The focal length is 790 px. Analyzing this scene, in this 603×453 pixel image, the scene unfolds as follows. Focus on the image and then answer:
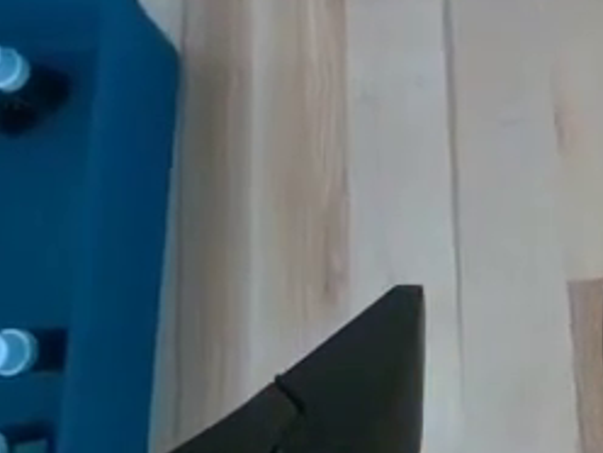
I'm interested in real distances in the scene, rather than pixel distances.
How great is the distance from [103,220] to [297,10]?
0.13 metres

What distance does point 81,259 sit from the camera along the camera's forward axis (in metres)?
0.30

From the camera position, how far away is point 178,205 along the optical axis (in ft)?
1.19

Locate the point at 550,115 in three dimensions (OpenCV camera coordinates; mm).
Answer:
(101, -45, 308)

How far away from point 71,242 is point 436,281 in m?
0.17

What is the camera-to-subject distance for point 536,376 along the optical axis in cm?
29.5

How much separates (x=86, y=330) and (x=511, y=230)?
0.16 meters

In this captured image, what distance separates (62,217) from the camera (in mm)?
381

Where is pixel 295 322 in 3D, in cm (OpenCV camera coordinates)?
(-0.1, 3.9, 33.4)

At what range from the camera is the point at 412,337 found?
90mm

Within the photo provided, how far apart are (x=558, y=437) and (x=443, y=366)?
0.05m

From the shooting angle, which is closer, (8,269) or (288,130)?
(288,130)

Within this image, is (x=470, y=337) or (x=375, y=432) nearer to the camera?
(x=375, y=432)

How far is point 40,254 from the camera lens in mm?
382

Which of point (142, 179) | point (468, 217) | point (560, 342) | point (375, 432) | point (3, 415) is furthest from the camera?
point (3, 415)

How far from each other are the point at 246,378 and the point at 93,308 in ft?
0.23

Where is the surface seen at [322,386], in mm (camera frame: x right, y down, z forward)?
(2, 15, 76)

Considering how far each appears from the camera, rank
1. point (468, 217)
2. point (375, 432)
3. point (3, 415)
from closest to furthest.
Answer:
point (375, 432) → point (468, 217) → point (3, 415)

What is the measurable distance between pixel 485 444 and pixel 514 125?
12.7cm

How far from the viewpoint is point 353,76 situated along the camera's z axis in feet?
1.12

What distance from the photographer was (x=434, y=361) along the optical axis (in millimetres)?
310

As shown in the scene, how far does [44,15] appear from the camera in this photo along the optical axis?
1.193 ft

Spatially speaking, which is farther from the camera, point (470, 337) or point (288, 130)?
point (288, 130)
